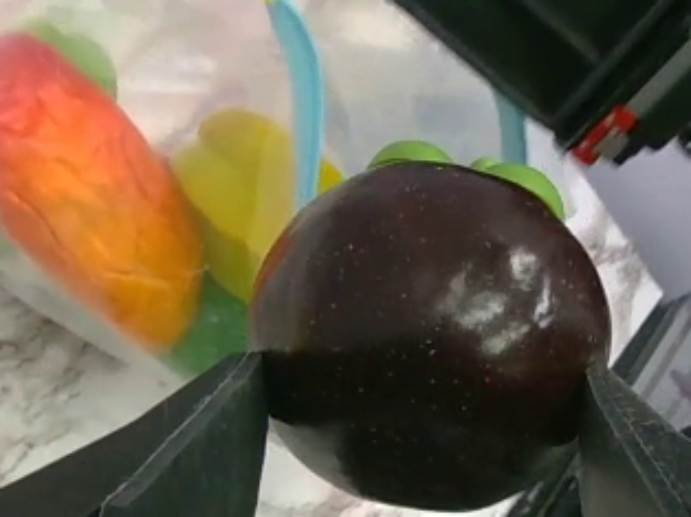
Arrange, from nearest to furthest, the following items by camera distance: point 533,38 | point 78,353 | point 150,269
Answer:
1. point 533,38
2. point 150,269
3. point 78,353

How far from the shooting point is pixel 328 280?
13.6 centimetres

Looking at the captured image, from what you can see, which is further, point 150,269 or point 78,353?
point 78,353

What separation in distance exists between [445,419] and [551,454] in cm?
2.2

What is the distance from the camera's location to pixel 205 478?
0.11 meters

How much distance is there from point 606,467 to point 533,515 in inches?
18.95

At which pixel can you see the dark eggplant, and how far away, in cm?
(430, 335), 12.8 cm

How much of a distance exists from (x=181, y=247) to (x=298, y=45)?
91 millimetres

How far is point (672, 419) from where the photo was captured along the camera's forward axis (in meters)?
0.70

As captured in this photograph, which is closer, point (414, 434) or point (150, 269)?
point (414, 434)

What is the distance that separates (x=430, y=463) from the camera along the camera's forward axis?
0.13 metres

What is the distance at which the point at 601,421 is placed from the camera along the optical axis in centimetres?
11.5

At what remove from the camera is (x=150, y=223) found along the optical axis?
11.74 inches

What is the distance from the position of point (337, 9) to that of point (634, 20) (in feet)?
1.55

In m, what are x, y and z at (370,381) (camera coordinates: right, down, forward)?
(0.004, 0.019, 0.131)

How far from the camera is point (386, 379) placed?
13.0cm

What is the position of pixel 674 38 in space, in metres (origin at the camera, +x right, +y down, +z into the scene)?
(0.085, -0.057, 0.215)

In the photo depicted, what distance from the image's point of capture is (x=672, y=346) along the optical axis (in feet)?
2.44
